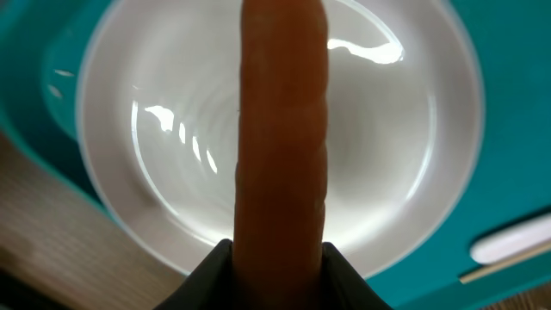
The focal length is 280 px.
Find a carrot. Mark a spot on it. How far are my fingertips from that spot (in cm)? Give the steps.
Where the fingertips would meet: pixel (273, 254), depth ≈ 9.5 cm
Carrot: pixel (281, 162), depth ≈ 7.0 cm
Forward = object depth − fingertip depth = 7.0 − 9.5 = -2.5 cm
Right of the fingertips ≈ 0.2 cm
Down from the fingertips ≈ -3.2 cm
Distance = √(forward² + right² + down²) = √((-2.5)² + 0.2² + (-3.2)²) = 4.1 cm
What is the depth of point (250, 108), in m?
0.07
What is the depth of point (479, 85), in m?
0.14
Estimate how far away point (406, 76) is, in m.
0.13
